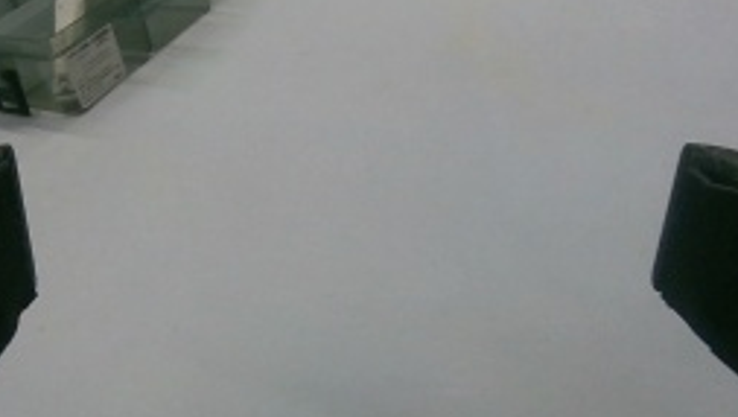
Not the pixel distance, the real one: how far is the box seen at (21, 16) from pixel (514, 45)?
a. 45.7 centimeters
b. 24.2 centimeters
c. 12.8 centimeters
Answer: b
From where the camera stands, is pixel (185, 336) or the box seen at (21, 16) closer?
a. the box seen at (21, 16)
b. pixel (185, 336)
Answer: b
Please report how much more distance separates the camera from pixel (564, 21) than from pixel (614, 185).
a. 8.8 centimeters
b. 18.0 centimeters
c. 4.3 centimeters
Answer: a
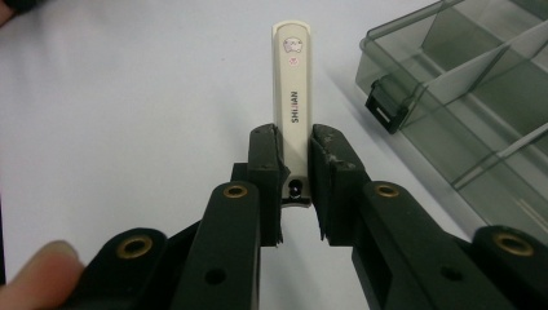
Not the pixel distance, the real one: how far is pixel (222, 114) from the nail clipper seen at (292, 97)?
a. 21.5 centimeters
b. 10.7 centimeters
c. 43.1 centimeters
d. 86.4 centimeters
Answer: b
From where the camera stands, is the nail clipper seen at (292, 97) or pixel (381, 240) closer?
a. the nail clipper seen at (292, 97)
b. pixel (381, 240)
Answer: b
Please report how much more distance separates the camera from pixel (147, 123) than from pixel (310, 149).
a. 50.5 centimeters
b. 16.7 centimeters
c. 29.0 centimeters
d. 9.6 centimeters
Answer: d
